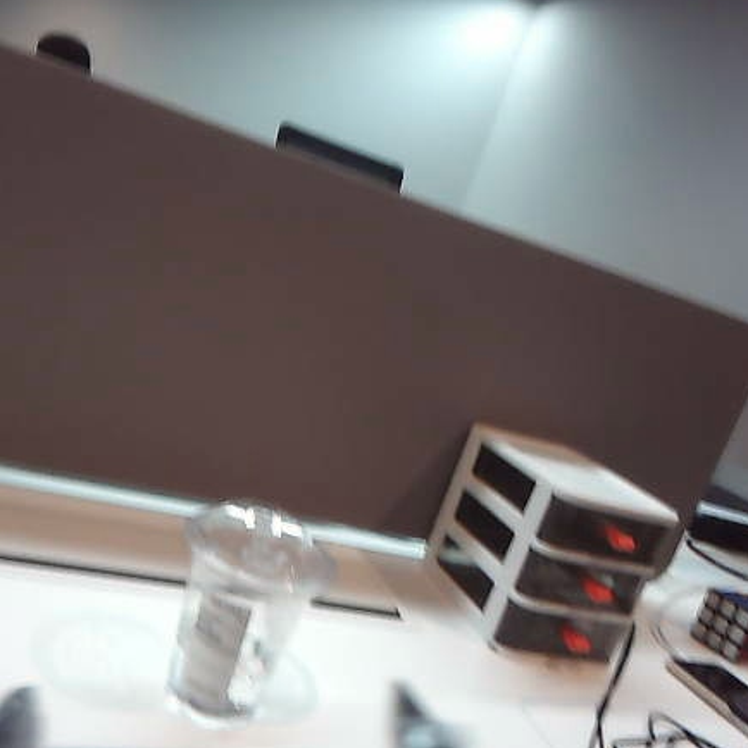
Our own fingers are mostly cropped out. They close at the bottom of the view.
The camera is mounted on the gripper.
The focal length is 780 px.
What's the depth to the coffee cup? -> Looks like 17.4 inches.
